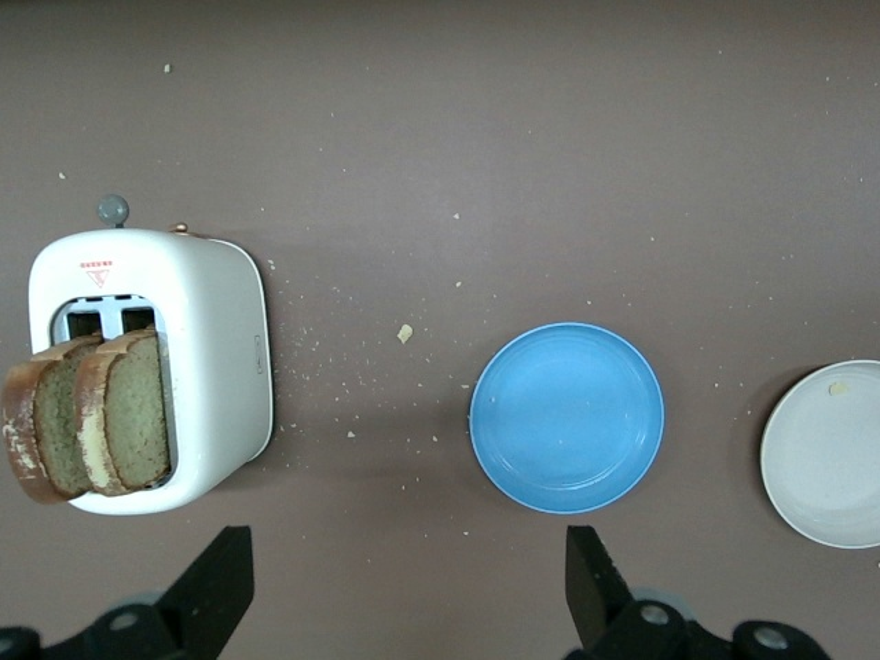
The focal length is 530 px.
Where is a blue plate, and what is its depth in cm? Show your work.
Location: (567, 404)
Edge pixels: (470, 418), (663, 418)
Span in the image = 663 - 470 = 193 px
Physical span ≈ 19.6 cm
Depth = focal length · physical span / span in the image = 530 · 19.6 / 193 = 53.8 cm
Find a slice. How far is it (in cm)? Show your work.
Location: (44, 454)
Edge pixels: (41, 502), (53, 347)
Span in the image = √((53 - 41)² + (502 - 347)²) = 155 px
Physical span ≈ 10.3 cm
Depth = focal length · physical span / span in the image = 530 · 10.3 / 155 = 35.2 cm
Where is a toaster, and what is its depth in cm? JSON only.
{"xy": [117, 281], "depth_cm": 39.3}
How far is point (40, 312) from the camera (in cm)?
39.6
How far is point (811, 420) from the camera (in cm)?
55.3
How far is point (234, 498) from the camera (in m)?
0.57
